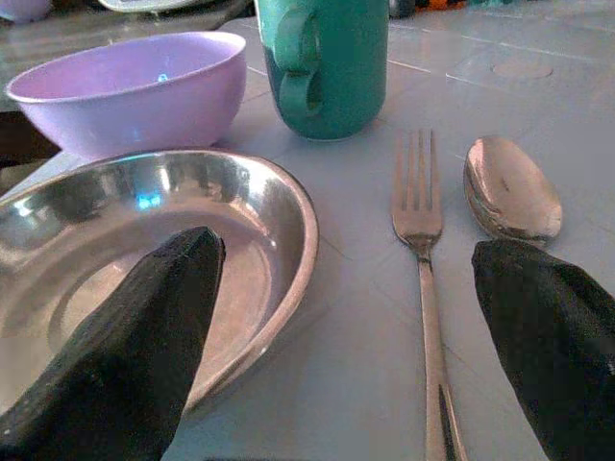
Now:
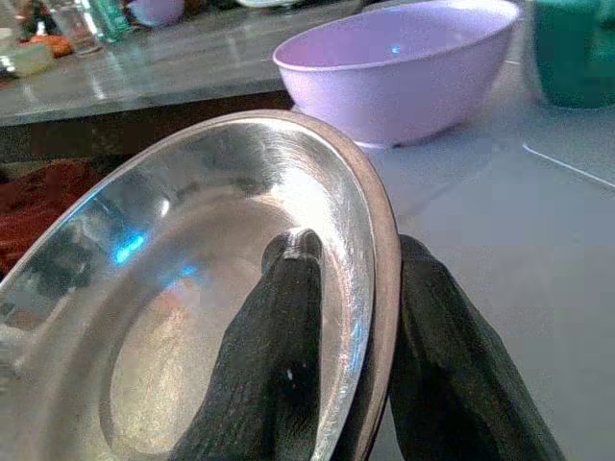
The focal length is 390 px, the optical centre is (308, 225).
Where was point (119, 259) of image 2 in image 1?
out of view
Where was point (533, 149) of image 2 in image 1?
hidden
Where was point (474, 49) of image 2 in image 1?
[185, 84]
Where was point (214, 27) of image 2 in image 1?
[81, 28]
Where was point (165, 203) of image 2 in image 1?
out of view
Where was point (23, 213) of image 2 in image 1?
out of view
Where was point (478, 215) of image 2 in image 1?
hidden
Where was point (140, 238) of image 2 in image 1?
out of view
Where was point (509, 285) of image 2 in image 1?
hidden
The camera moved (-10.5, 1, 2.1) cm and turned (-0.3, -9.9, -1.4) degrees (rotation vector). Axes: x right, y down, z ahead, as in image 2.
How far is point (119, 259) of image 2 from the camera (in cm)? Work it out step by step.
Match in image 1: out of view, so can't triangulate
Depth: about 17.3 cm
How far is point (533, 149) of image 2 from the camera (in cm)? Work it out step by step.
Match in image 1: hidden, so can't triangulate
Depth: about 20.5 cm
